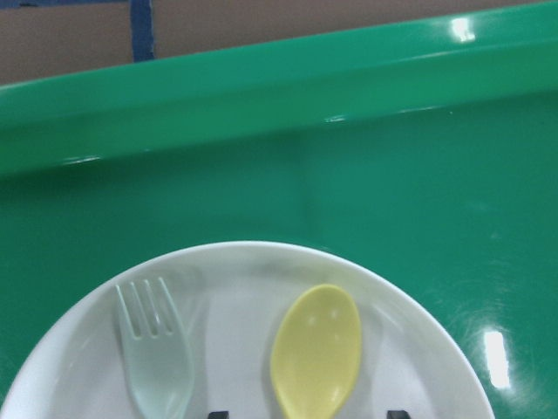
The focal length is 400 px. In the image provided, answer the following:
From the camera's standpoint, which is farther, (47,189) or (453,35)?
(47,189)

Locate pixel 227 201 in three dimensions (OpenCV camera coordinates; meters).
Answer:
(-0.021, -0.004, 0.165)

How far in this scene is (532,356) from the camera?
0.164 meters

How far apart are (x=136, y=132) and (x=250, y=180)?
4.7 cm

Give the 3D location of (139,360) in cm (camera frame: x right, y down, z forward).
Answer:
(-5.3, 5.6, 15.3)

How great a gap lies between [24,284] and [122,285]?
5.1 cm

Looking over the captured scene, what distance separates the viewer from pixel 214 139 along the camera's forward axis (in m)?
0.162

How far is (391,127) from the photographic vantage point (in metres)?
0.165

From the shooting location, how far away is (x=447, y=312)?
16.4 centimetres

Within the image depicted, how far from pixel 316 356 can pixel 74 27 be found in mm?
165

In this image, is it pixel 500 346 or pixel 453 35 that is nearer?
pixel 453 35

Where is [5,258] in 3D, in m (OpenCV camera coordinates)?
(-0.110, 0.019, 0.163)

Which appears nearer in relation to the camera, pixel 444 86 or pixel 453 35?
pixel 453 35

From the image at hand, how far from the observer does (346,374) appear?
0.152m

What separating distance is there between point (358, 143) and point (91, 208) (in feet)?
0.365

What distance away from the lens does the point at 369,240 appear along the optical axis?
0.541ft

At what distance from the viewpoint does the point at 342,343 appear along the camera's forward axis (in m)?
0.153

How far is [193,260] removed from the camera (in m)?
0.146

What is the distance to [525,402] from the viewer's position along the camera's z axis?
0.533ft

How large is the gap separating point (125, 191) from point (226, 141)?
46 millimetres

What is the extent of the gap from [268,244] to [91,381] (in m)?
0.087
